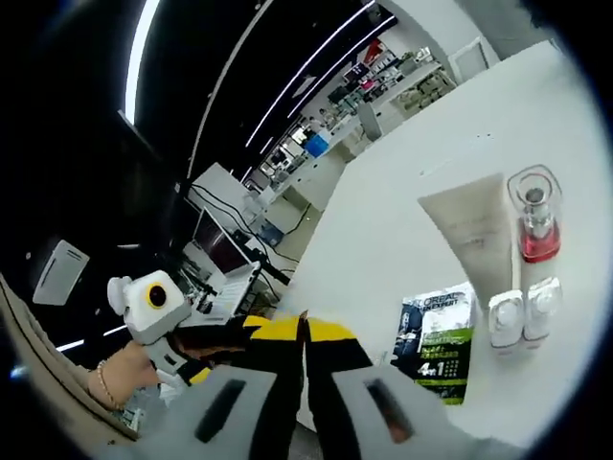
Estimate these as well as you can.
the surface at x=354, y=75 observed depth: 3.6 m
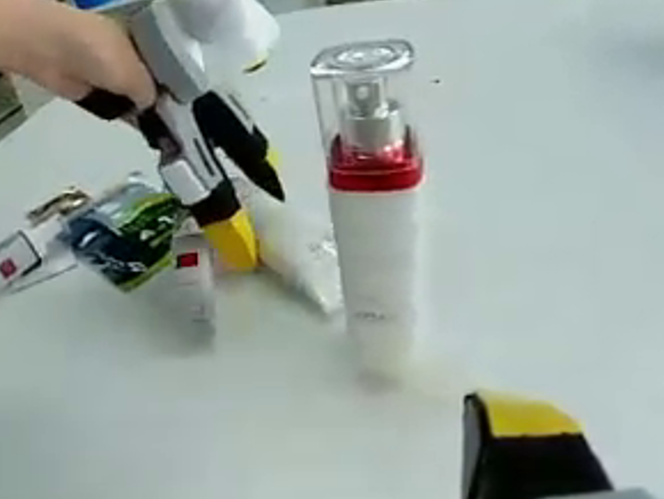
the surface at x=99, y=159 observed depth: 0.5 m
